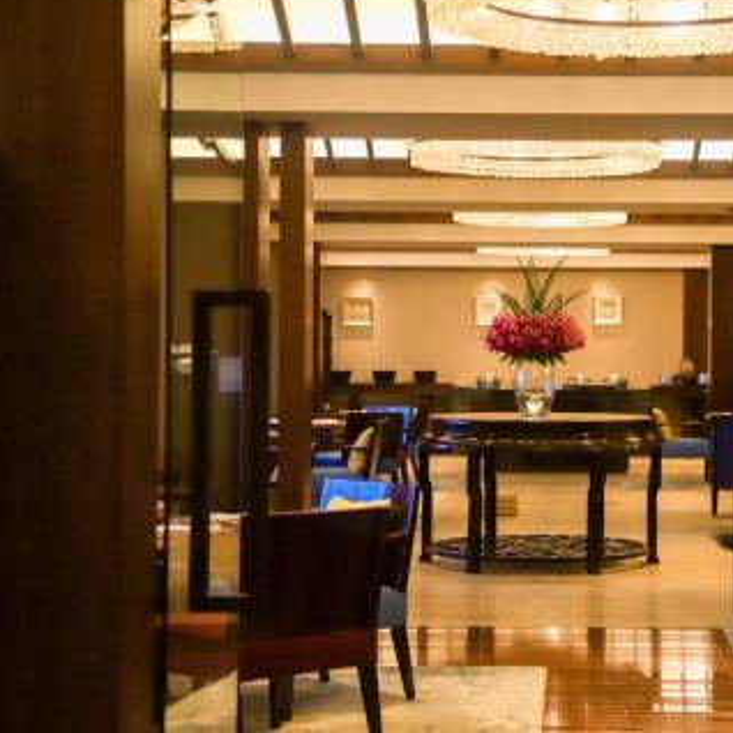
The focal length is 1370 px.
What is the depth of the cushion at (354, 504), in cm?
547.1
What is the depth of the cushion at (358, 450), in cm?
1000.0
